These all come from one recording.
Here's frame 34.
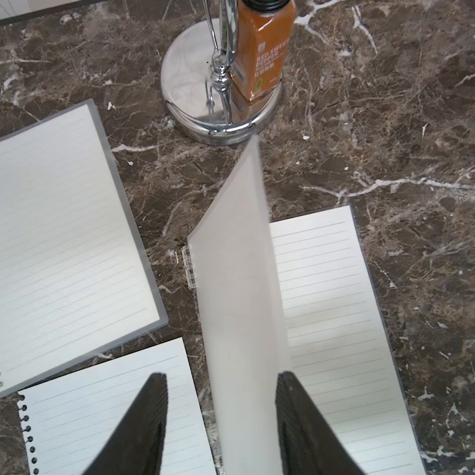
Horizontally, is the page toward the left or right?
right
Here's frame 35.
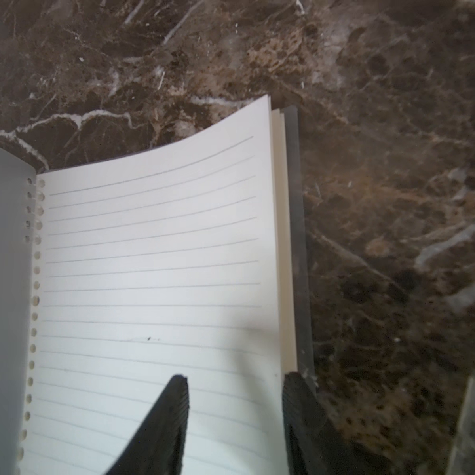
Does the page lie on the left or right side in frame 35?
left
